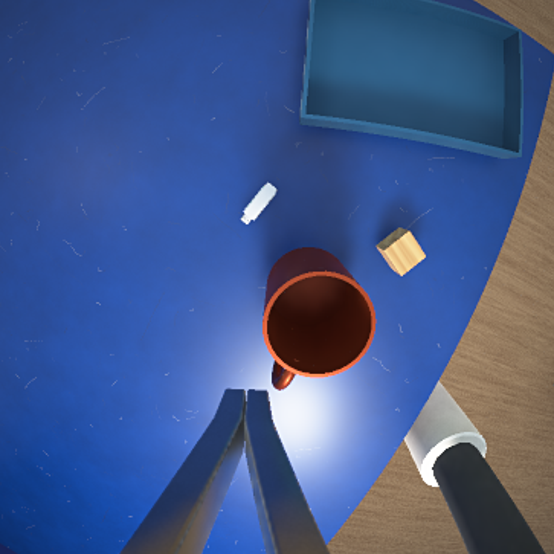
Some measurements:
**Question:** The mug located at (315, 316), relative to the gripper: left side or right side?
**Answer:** right

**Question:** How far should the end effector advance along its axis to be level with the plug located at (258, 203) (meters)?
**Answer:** about 0.209 m

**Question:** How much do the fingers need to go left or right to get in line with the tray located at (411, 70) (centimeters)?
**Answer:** right 14.2 cm

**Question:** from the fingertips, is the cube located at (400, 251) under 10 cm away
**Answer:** no

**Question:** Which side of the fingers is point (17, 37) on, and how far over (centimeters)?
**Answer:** left 28.1 cm

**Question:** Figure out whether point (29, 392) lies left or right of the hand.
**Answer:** left

